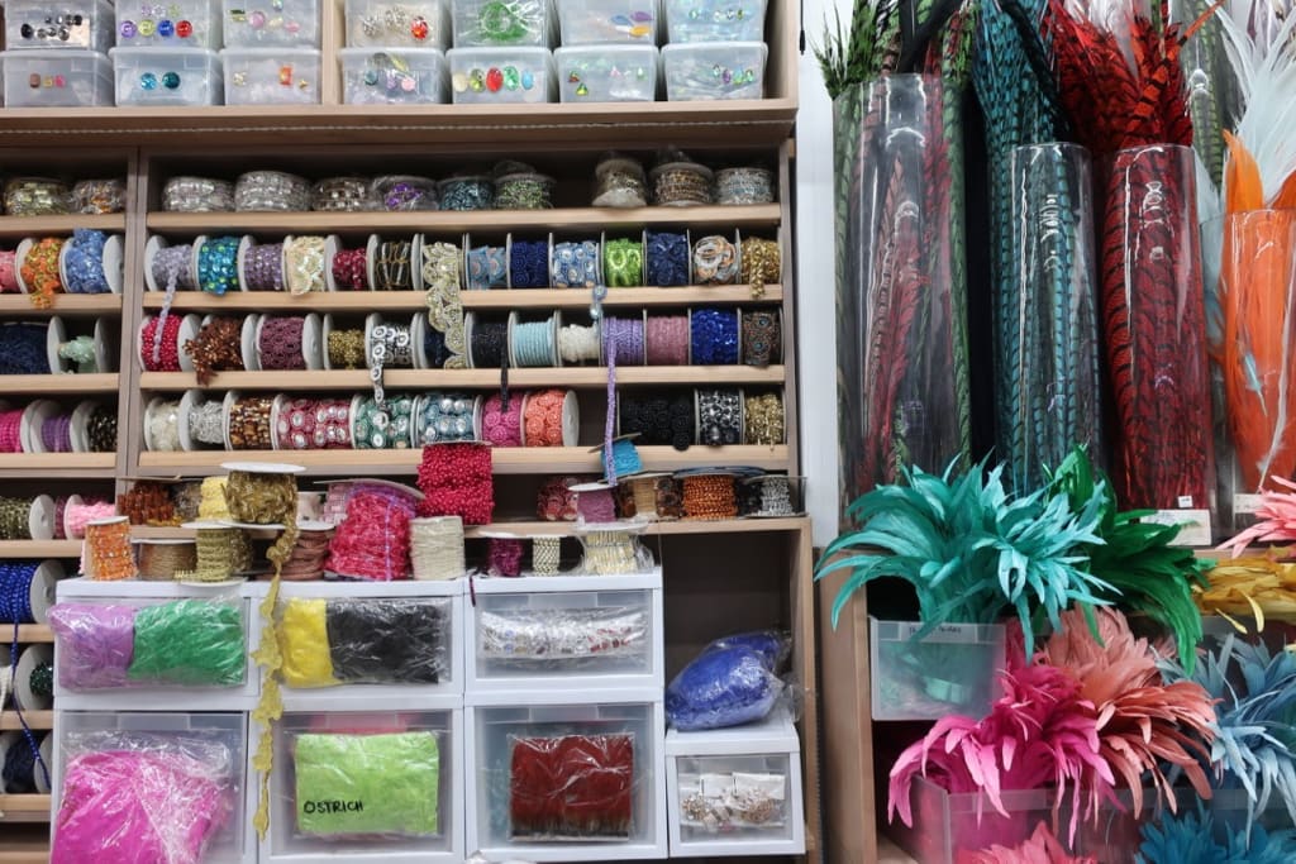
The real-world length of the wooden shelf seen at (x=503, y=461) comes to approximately 1.26 m.
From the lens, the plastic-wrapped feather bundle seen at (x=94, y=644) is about 1.73 m away.
